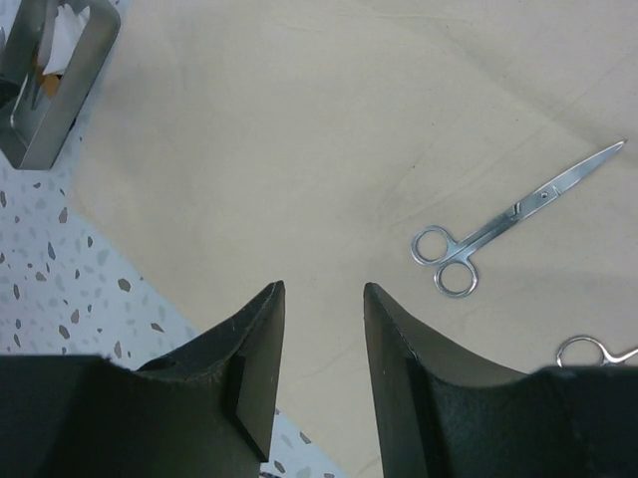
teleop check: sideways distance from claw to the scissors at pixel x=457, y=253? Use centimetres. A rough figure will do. The off-center distance of the scissors at pixel x=457, y=253 from the gripper centerline is 9 cm right.
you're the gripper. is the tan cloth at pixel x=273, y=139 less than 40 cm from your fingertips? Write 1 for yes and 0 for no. 1
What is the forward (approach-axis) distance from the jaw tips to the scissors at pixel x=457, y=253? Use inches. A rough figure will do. Moving straight along its axis, the tool tip reaches the level of the scissors at pixel x=457, y=253 after 3 in.
